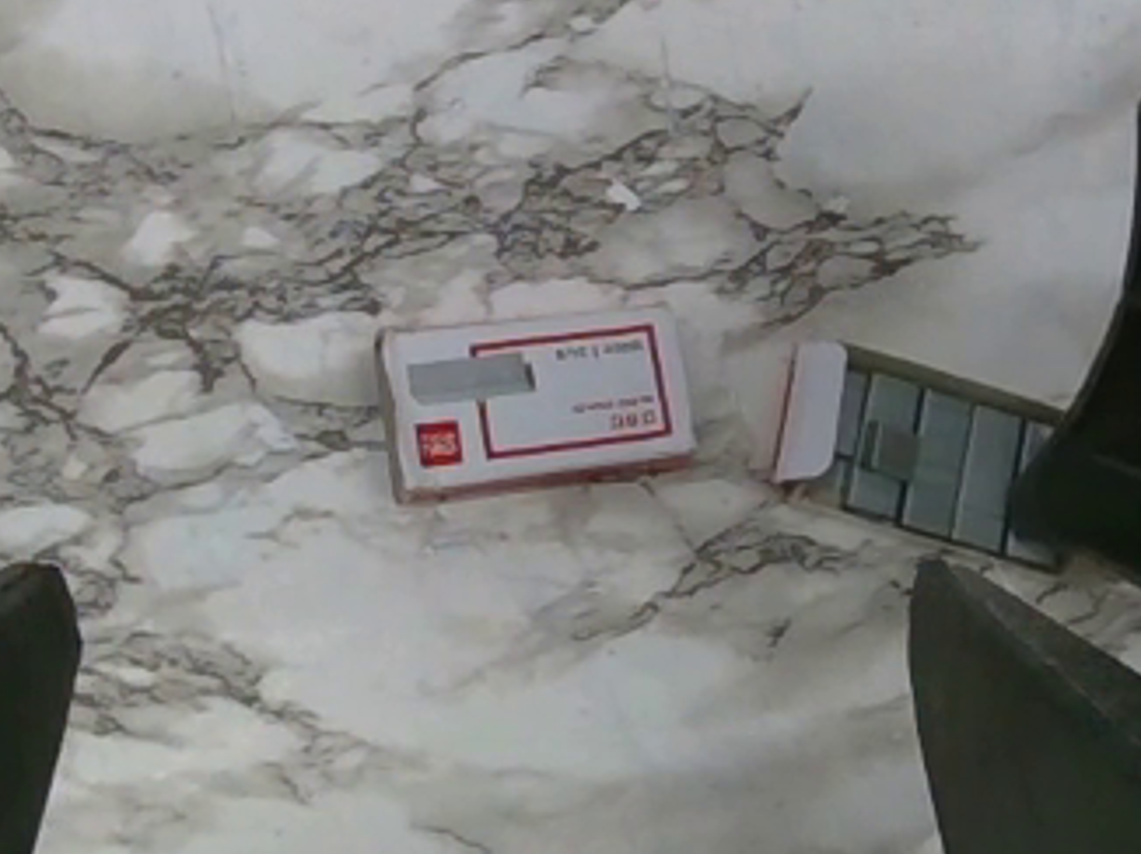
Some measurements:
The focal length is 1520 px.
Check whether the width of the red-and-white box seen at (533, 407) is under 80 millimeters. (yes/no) Yes
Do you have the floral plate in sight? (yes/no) No
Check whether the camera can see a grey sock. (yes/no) No
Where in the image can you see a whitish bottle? Not found
